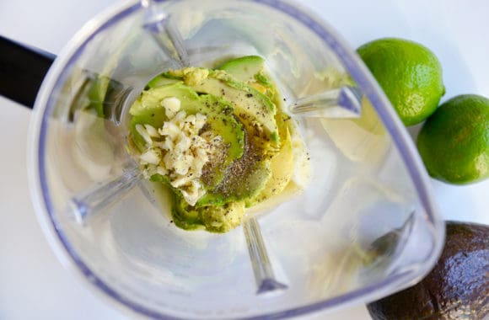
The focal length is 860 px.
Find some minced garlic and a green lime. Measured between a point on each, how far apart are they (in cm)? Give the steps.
Minced garlic: pixel (179, 149), depth ≈ 49.3 cm
Green lime: pixel (405, 76), depth ≈ 52.9 cm
Difference across the image ≈ 14.4 cm
Depth difference = 52.9 - 49.3 = 3.6 cm
Distance = sqrt(difference across the image^2 + depth difference^2) = sqrt(14.4^2 + 3.6^2) = 14.8 cm
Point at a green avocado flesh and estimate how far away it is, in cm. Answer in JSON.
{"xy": [237, 130], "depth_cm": 50.5}
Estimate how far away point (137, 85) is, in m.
0.526
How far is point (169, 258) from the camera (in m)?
0.506
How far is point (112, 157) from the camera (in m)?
0.515
